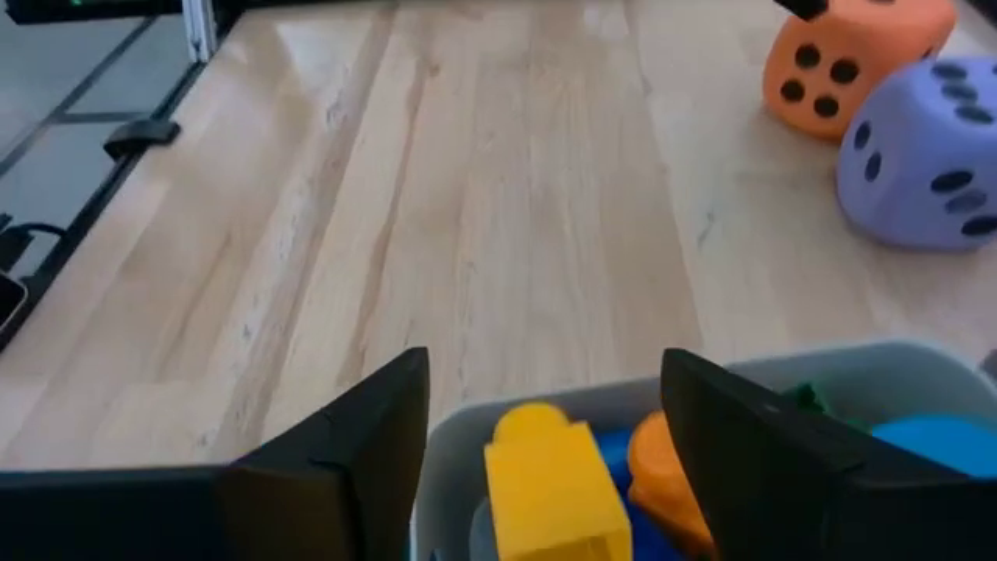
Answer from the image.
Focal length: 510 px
relative position of the lavender dotted die seen at (968, 200) wrt fingertips in gripper coords
A) 0.228 metres to the left, then 0.006 metres up, then 0.159 metres forward
B) 0.228 metres to the right, then 0.006 metres up, then 0.159 metres forward
B) 0.228 metres to the right, then 0.006 metres up, then 0.159 metres forward
From the tips of the fingers, how far forward along the approach axis is the white bin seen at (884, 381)?
A) 0.108 metres
B) 0.174 metres
C) 0.041 metres
D) 0.066 metres
D) 0.066 metres
need to line the fingers up with the white bin, which way, left or right?
A) right
B) left
A) right
Shift needed to aim at the block seen at (558, 513), excluding any forward motion?
A) 0.004 metres to the right, then 0.042 metres up
B) 0.004 metres to the right, then 0.042 metres down
B) 0.004 metres to the right, then 0.042 metres down
